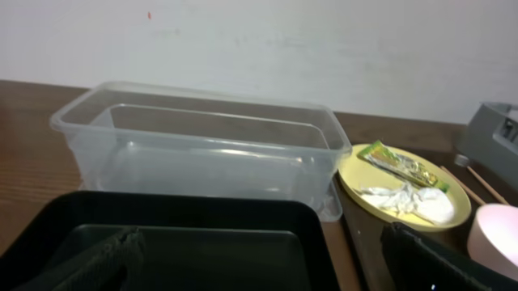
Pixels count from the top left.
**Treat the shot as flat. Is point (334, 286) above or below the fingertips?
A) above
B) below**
B

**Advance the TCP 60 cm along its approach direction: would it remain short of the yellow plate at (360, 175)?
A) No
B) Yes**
A

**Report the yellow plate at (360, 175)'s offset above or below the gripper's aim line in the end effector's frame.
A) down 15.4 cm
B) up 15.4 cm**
A

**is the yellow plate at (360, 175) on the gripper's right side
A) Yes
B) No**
A

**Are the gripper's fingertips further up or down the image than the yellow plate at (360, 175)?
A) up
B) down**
B

